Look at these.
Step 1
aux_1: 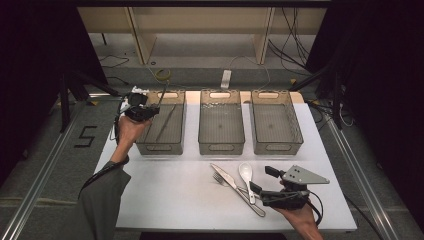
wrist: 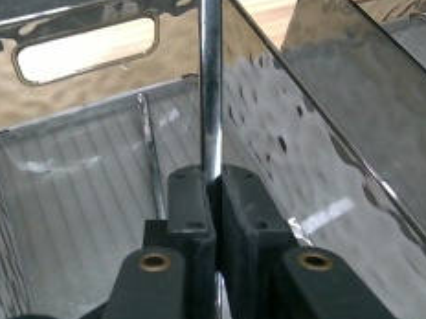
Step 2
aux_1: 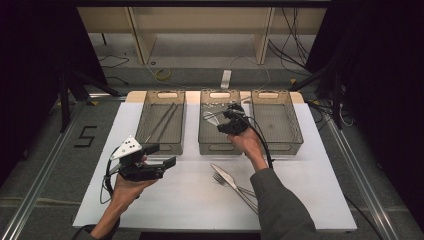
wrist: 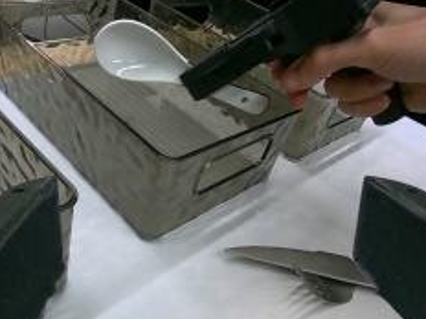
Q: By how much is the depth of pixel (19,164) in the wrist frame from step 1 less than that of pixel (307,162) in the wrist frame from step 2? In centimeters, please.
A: 18.8
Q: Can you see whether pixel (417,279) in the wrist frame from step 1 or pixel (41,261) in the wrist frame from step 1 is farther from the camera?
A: pixel (41,261) in the wrist frame from step 1
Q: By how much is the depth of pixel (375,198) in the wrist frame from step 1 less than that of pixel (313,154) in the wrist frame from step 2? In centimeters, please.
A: 26.2
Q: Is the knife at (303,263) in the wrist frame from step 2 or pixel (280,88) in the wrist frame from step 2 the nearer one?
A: knife at (303,263) in the wrist frame from step 2
